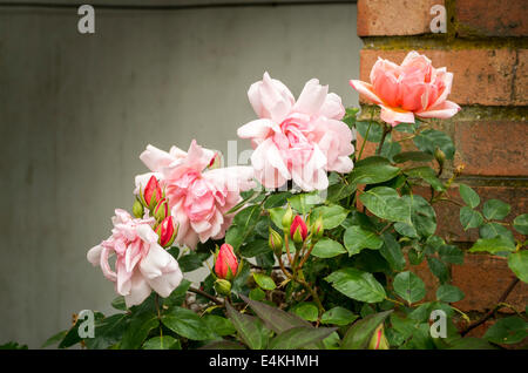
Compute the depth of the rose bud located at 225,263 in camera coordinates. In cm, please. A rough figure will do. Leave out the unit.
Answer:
68
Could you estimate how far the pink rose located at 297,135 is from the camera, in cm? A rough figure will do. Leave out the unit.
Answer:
67
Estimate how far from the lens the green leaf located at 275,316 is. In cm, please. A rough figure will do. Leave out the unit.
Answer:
57
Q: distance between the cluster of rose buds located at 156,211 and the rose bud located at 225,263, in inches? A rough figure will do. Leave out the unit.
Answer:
3
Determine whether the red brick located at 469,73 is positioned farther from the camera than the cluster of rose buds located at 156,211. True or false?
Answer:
True.
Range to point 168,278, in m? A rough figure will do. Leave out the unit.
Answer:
0.65
